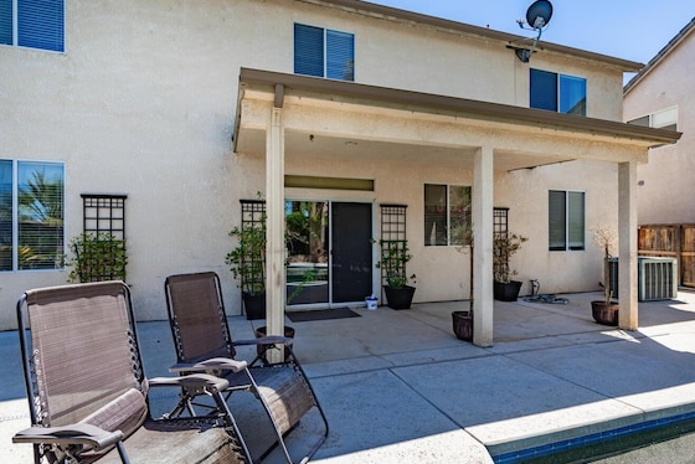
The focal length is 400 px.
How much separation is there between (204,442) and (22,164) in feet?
21.2

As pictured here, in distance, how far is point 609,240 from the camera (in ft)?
27.5

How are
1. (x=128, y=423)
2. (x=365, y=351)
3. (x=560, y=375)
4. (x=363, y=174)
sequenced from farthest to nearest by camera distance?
(x=363, y=174) > (x=365, y=351) > (x=560, y=375) > (x=128, y=423)

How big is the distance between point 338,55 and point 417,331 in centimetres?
561

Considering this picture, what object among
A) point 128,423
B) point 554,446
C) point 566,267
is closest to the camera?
point 128,423

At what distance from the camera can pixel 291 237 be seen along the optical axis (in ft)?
25.6

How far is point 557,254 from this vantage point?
391 inches

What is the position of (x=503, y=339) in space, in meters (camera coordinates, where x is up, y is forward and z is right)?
(-1.56, 5.72, 2.26)

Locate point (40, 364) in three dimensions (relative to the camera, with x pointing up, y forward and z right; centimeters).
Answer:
(-69, 208, -161)

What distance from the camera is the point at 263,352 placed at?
3696 mm

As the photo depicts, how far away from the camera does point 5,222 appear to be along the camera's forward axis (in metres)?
6.29

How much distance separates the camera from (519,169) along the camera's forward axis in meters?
9.30

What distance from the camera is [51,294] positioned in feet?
7.41

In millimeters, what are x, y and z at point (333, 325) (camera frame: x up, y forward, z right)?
(-1561, 6598, -235)

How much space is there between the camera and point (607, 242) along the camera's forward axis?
6.86m

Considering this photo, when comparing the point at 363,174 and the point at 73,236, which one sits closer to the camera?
the point at 73,236

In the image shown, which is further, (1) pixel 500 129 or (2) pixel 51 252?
(2) pixel 51 252

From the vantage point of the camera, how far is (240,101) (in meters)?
4.35

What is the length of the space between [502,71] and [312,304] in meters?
6.95

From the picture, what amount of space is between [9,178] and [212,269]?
339 cm

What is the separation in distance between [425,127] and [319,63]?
3865 mm

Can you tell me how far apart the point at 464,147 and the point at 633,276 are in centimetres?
353
